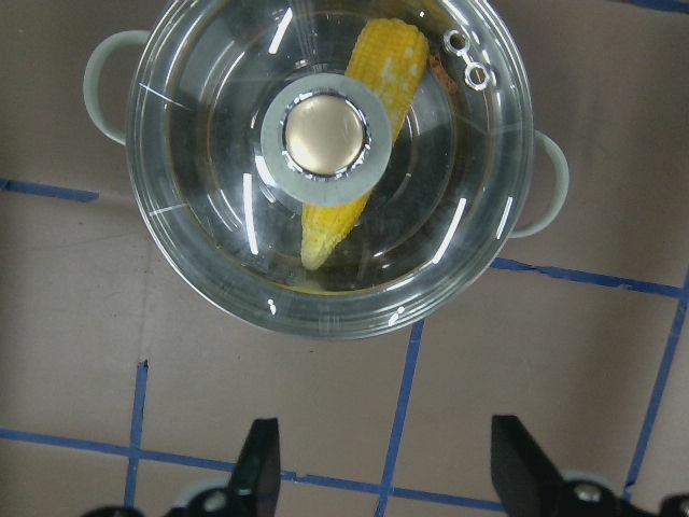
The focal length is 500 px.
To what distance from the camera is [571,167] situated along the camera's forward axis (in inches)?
17.10

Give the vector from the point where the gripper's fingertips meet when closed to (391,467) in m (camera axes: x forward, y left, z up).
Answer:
(0.323, -0.028, -0.147)

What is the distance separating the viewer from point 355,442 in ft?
1.567

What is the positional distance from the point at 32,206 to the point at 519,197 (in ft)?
1.333

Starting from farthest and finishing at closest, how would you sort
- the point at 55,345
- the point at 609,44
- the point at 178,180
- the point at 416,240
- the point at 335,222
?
the point at 55,345 > the point at 609,44 > the point at 416,240 > the point at 335,222 > the point at 178,180

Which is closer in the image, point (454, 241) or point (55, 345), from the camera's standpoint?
point (454, 241)

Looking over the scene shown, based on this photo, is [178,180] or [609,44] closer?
[178,180]

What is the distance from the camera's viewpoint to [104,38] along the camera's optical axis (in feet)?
1.360

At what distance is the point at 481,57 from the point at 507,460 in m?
0.246

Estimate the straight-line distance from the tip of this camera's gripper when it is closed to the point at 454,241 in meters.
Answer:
0.189

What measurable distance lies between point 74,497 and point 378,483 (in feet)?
0.979

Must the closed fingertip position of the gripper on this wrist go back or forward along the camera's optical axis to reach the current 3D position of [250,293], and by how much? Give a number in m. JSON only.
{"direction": "forward", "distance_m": 0.164}

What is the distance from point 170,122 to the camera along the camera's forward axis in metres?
0.307

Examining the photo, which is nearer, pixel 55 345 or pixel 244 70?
pixel 244 70

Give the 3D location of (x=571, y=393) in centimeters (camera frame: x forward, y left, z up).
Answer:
(47.1, -20.9, -13.1)

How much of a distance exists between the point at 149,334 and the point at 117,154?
0.536ft

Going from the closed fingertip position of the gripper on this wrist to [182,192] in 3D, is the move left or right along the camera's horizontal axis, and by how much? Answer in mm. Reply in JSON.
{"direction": "left", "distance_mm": 118}

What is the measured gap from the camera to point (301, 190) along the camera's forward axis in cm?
25.1

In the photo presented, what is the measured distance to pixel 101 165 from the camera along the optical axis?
43.2 centimetres

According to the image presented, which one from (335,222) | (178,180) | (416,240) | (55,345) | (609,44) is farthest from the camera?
(55,345)

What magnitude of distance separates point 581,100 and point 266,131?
0.306 metres

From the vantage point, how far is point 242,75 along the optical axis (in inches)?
14.17

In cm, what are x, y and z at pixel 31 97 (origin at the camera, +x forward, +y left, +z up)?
(42.2, 27.3, 13.5)

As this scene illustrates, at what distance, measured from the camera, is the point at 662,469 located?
1.592ft

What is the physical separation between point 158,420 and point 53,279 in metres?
0.162

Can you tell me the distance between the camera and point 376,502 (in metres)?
0.489

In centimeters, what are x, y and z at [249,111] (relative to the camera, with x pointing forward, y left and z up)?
(37.8, 7.7, 10.9)
